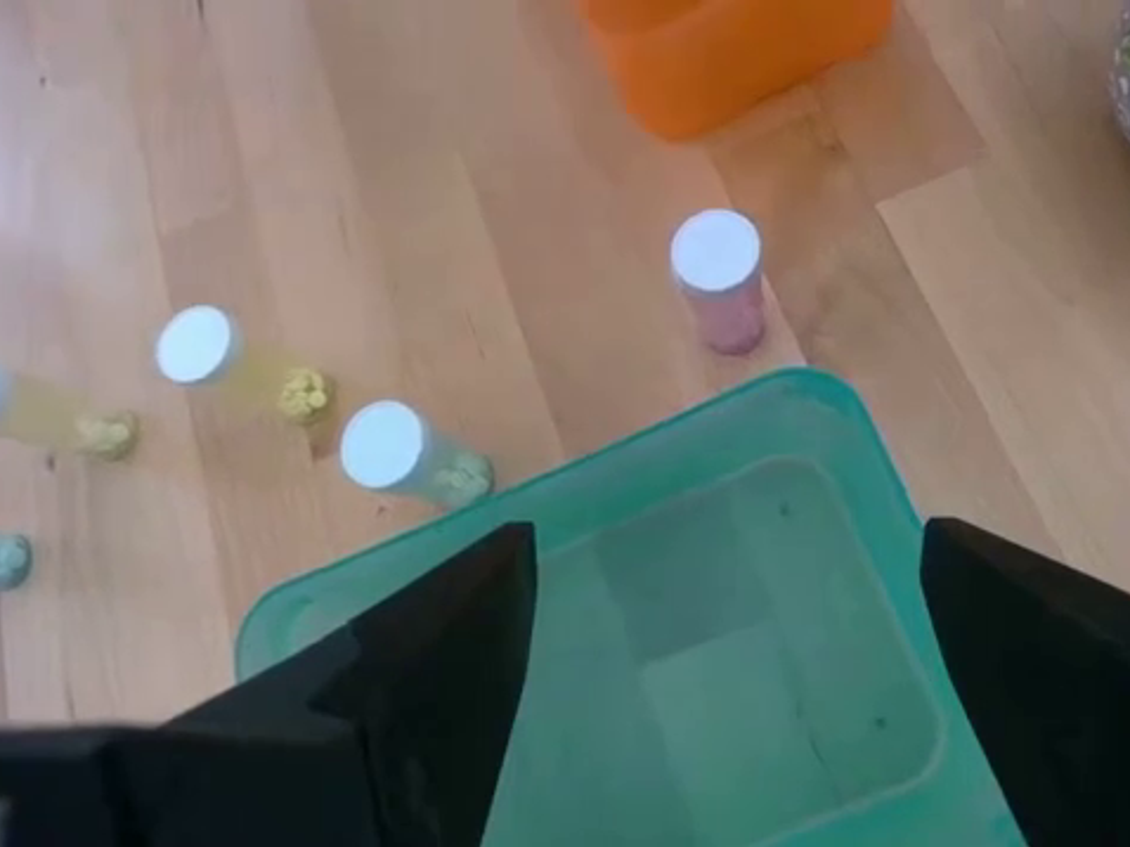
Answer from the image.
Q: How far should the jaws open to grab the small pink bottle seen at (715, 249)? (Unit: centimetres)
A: approximately 2.4 centimetres
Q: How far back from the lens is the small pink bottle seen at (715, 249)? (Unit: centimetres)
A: approximately 22.4 centimetres
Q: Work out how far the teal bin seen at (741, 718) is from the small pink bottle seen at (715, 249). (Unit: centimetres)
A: approximately 14.9 centimetres
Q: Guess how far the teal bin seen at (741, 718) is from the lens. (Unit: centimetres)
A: approximately 24.8 centimetres
